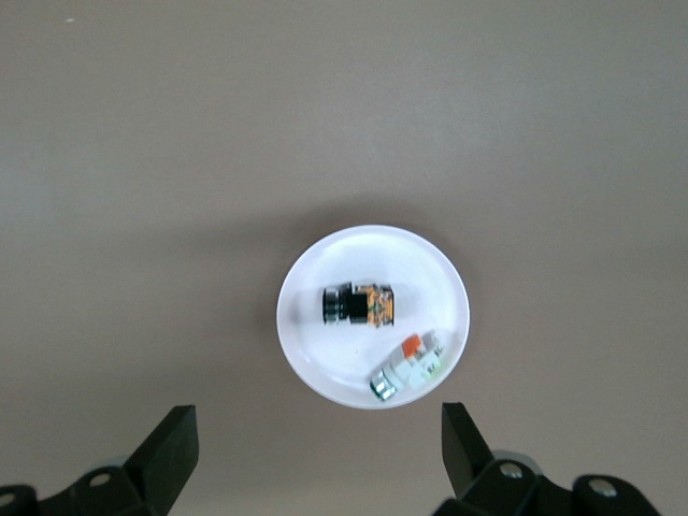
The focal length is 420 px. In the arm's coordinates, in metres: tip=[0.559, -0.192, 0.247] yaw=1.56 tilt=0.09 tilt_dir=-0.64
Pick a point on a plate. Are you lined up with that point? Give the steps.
Plate: pixel (335, 357)
Where the gripper would land: (346, 272)
Offset right in the picture: about -0.011 m
Offset up in the picture: about -0.089 m
Picture right, in the arm's axes = (cos(yaw), sin(yaw)) = (cos(1.56), sin(1.56)) = (0.011, 1.000)
Picture up, in the arm's axes = (-sin(yaw), cos(yaw)) = (-1.000, 0.011)
Move = offset right * picture right + offset up * picture up = -0.011 * (0.011, 1.000) + (-0.089) * (-1.000, 0.011) = (0.089, -0.012) m
New position = tip + move = (0.559, -0.192) + (0.089, -0.012) = (0.648, -0.204) m
Length of the move = sqrt(0.089^2 + (-0.012)^2) = 0.090 m
Lined up (within 0.02 m)? 0.090 >= 0.02, so no
